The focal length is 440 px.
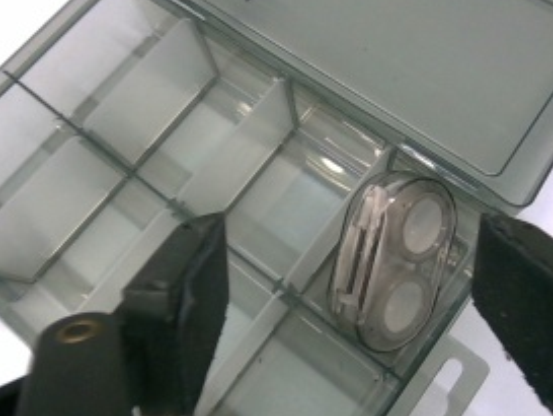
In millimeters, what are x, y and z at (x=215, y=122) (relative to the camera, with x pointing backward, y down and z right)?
(-212, -40, -28)

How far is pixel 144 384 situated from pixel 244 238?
0.122 meters

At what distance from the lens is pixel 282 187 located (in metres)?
0.196

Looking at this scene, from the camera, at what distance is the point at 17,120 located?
0.655ft

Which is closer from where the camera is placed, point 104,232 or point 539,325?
point 539,325

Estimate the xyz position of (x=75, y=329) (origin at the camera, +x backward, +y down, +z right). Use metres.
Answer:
(-0.067, 0.018, -0.029)

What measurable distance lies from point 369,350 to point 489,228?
0.296 ft

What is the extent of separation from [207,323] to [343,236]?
0.239ft

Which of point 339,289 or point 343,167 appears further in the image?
point 343,167

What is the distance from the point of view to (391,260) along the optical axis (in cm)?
14.5

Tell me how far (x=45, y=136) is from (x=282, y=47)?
0.385 ft

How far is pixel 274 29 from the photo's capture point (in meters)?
0.205

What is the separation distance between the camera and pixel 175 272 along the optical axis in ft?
0.244

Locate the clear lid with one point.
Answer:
(414, 55)

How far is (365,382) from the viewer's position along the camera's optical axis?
0.548 feet

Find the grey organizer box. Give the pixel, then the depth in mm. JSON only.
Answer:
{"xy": [47, 181], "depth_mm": 173}

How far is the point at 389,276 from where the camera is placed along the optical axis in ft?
0.476

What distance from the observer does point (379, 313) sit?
5.62 inches

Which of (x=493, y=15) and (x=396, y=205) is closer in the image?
(x=396, y=205)
